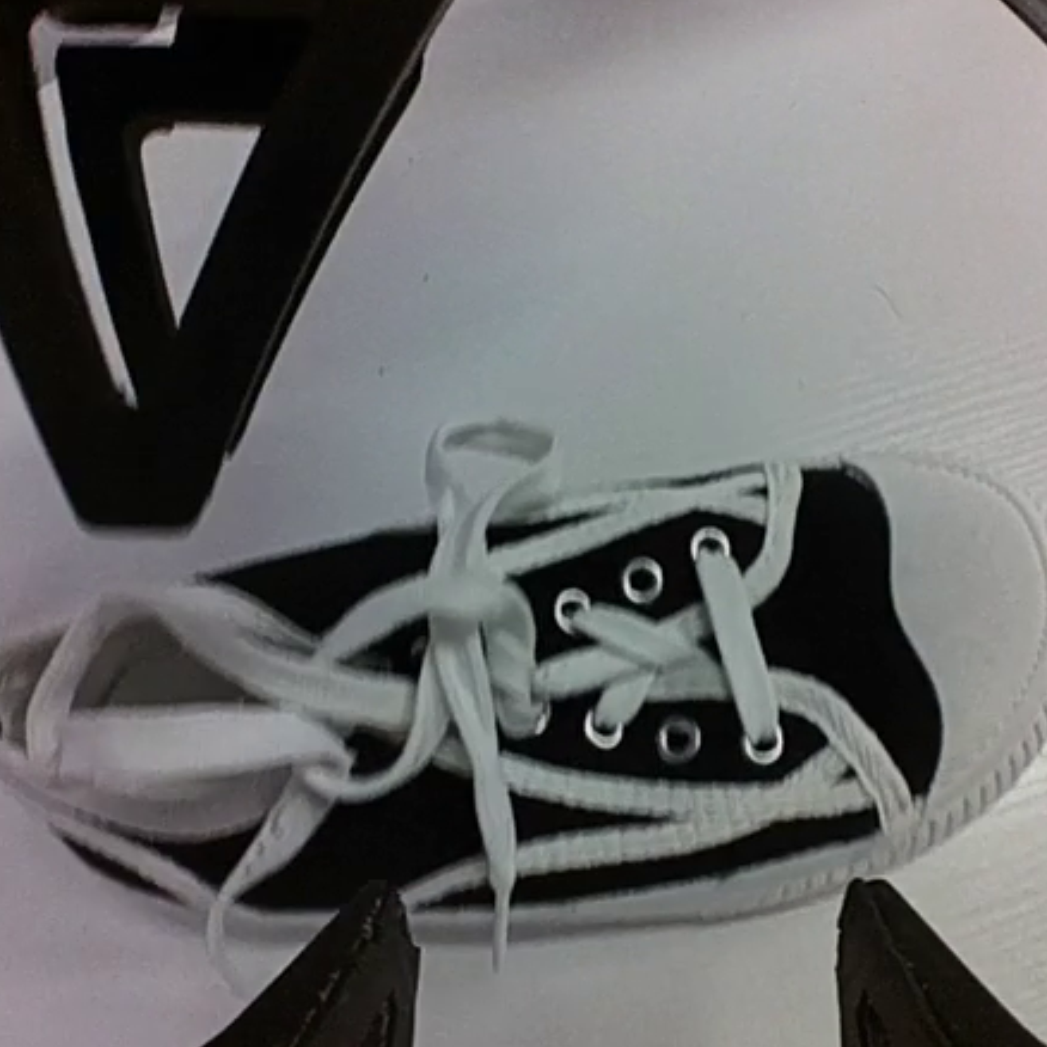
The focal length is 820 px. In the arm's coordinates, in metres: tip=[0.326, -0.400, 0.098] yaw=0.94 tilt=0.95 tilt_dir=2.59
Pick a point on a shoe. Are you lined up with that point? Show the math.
Shoe: at (689, 699)
Going straight down, the gripper lands at: (678, 924)
Error right in the picture ≈ 0.006 m
Error up in the picture ≈ 0.043 m
Picture right, in the arm's axes = (cos(yaw), sin(yaw)) = (cos(0.94), sin(0.94)) = (0.590, 0.808)
Picture up, in the arm's axes = (-sin(yaw), cos(yaw)) = (-0.808, 0.590)
Move = error right · picture right + error up · picture up = 0.006 · (0.590, 0.808) + 0.043 · (-0.808, 0.590) = (-0.031, 0.030) m
New position = tip + move = (0.326, -0.400) + (-0.031, 0.030) = (0.295, -0.370) m
Length of the move = √((-0.031)² + 0.030²) = 0.043 m
Lined up (within 0.02 m)? 0.043 ≥ 0.02, so no
